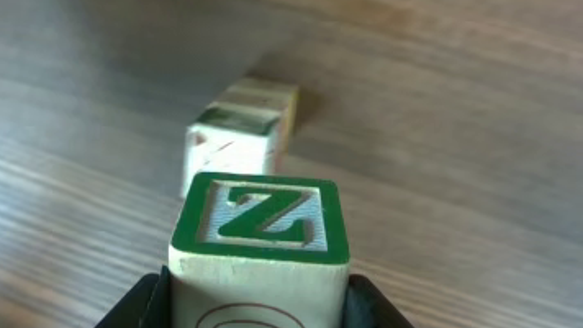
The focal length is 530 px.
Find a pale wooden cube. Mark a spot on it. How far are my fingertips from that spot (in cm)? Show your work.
Where the fingertips would meet: at (255, 301), depth ≈ 9.5 cm
Pale wooden cube: at (259, 246), depth ≈ 9.0 cm
Ahead = object depth − fingertip depth = 9.0 − 9.5 = -0.5 cm
Right of the fingertips ≈ 0.1 cm
Down from the fingertips ≈ -1.1 cm
Total distance = √(ahead² + right² + down²) = √((-0.5)² + 0.1² + (-1.1)²) = 1.2 cm
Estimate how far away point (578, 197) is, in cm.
26.5
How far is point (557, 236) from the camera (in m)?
0.27
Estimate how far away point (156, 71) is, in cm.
29.4
